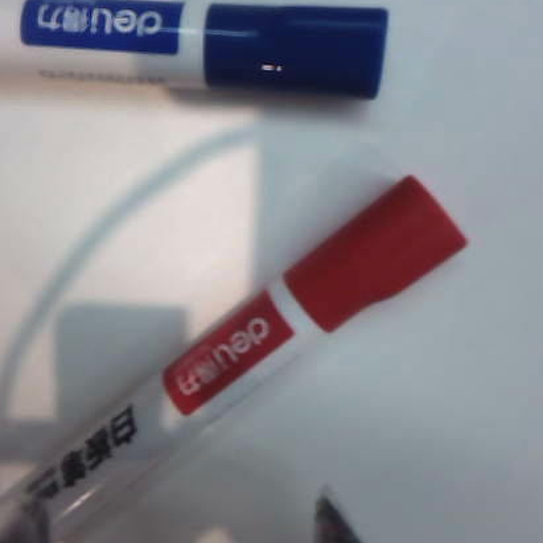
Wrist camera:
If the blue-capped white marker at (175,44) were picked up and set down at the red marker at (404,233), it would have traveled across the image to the right.
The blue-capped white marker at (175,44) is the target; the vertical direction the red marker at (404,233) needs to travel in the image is up.
